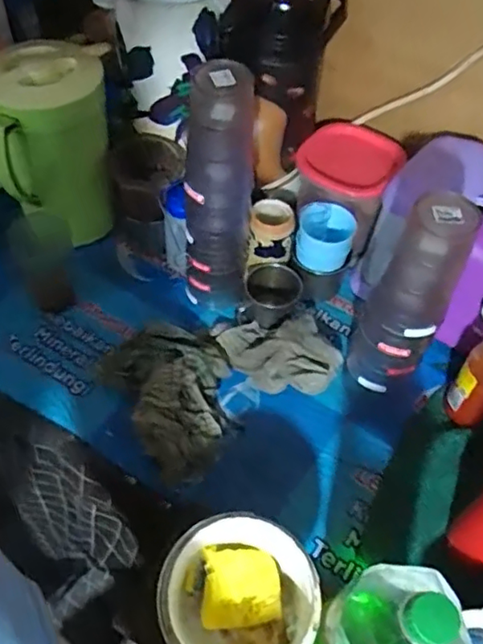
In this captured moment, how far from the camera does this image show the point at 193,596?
1.807 ft

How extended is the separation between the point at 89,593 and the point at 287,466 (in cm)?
38.2

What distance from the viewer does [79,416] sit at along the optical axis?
0.713 metres

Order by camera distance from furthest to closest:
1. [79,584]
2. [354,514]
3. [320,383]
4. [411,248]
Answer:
[79,584] → [320,383] → [354,514] → [411,248]

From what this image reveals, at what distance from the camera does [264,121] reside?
78.6 centimetres

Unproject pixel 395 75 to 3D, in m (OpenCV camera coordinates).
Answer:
(0.221, -0.354, 0.849)

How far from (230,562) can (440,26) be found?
739 millimetres

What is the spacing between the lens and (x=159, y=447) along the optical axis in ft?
2.132

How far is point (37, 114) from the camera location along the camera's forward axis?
0.697 m

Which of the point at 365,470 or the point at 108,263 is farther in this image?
the point at 108,263

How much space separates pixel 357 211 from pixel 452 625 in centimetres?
62.7

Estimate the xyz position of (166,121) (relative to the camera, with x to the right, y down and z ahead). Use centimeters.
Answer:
(-10.3, -27.7, 80.2)

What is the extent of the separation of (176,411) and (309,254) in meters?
0.292

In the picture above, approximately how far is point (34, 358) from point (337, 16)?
590 mm

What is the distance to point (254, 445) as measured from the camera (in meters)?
0.722

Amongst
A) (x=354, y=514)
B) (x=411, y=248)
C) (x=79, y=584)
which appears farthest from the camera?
(x=79, y=584)

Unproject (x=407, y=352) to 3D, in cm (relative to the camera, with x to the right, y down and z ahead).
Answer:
(18.5, 3.4, 65.8)

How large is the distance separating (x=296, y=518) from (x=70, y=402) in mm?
311

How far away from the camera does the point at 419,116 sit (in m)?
0.829

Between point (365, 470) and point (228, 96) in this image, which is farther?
point (365, 470)

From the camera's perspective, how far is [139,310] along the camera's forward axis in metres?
0.827

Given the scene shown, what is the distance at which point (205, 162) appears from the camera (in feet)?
2.163
